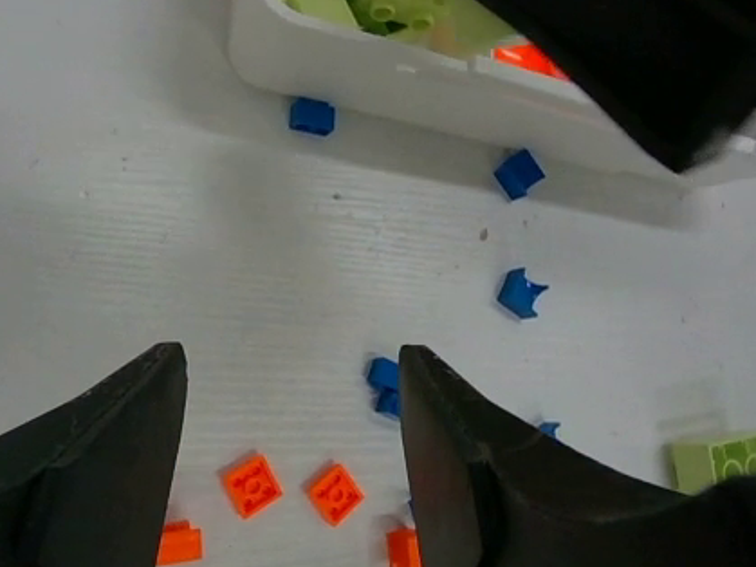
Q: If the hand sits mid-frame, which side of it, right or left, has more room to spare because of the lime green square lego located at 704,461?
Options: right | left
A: left
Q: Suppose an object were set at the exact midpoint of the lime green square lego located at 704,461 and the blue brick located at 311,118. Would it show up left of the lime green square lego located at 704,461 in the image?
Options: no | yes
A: yes
